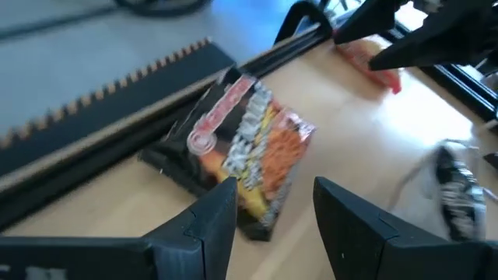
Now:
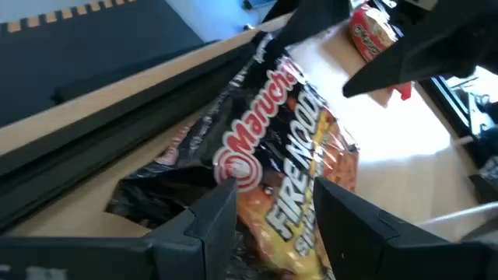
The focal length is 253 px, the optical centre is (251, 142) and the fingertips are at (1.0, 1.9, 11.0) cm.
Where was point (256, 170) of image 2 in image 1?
[212, 141]
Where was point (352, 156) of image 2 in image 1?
[297, 133]
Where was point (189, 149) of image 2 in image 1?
[176, 132]
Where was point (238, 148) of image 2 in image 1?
[202, 130]
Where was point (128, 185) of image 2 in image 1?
[149, 150]
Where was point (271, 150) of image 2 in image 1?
[225, 130]
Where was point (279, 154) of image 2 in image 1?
[231, 132]
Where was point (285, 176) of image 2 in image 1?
[233, 145]
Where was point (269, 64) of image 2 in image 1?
[230, 82]
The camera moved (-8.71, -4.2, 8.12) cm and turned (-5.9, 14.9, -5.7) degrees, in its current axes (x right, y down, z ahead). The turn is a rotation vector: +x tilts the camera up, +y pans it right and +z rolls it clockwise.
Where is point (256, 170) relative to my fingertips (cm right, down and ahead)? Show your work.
Same point in image 1: (212, 141)
Lens distortion: small
Corrected for the turn = (212, 141) rotated by (5.9, -14.9, 5.7) degrees = (141, 106)
Parallax in x = 141 − 256 = -115 px
Pixels from centre = 141 − 251 = -110 px
Depth = (focal length × move right − pixels from centre × move ahead) ÷ parallax = (253 × (-8.71) − (-110) × 8.12) ÷ (-115) = (-2203.63 − (-893.2)) ÷ (-115) = -1310.43 ÷ (-115) = 11.4 cm
Right of the camera = (x − centre x) × depth ÷ focal length = (256 − 251) × 11.4 ÷ 253 = 0.2 cm
Down from the camera = (y − centre y) × depth ÷ focal length = (170 − 142) × 11.4 ÷ 253 = 1.3 cm
Offset = (right, down, depth) − fingertips = (0.2, 1.3, 11.4) − (1.0, 1.9, 11.0) = (-0.8, -0.6, 0.4) cm
Between the fingers? maybe
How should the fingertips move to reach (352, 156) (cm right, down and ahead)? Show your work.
Same point in image 1: (297, 133)
Lens distortion: small
Corrected for the turn = (297, 133) rotated by (5.9, -14.9, 5.7) degrees = (233, 108)
Parallax in x = 233 − 352 = -119 px
Pixels from centre = 233 − 251 = -18 px
Depth = (focal length × move right − pixels from centre × move ahead) ÷ parallax = (253 × (-8.71) − (-18) × 8.12) ÷ (-119) = (-2203.63 − (-146.16)) ÷ (-119) = -2057.47 ÷ (-119) = 17.3 cm
Right of the camera = (x − centre x) × depth ÷ focal length = (352 − 251) × 17.3 ÷ 253 = 6.9 cm
Down from the camera = (y − centre y) × depth ÷ focal length = (156 − 142) × 17.3 ÷ 253 = 1.0 cm
Offset = (right, down, depth) − fingertips = (6.9, 1.0, 17.3) − (1.0, 1.9, 11.0) = (5.9, -0.9, 6.3) cm
Between the fingers? no
